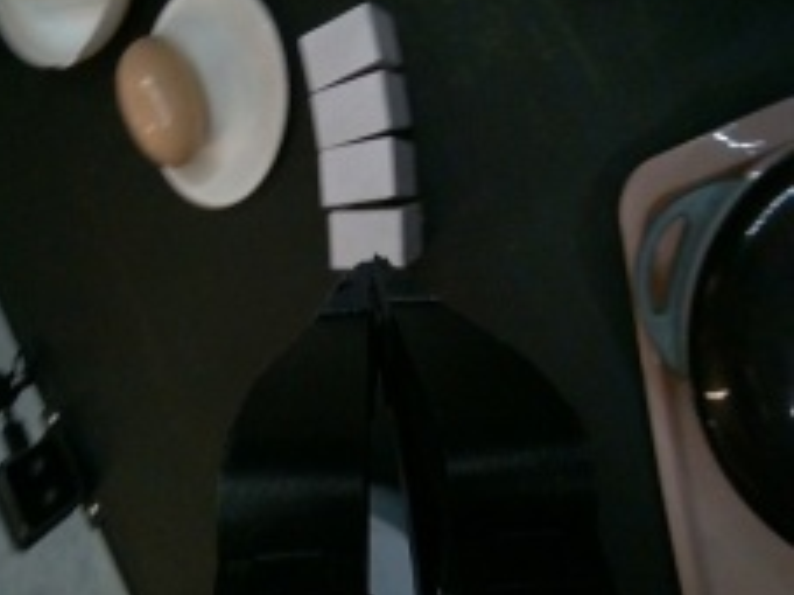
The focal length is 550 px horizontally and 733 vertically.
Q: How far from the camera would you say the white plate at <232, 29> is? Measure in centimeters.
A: ~33.2 centimeters
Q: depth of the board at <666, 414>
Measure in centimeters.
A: ~25.0 centimeters
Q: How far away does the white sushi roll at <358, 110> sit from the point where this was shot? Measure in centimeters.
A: ~27.2 centimeters
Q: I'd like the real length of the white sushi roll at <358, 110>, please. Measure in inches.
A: ~2.0 inches
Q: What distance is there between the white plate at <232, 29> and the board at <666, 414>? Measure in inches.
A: ~10.9 inches
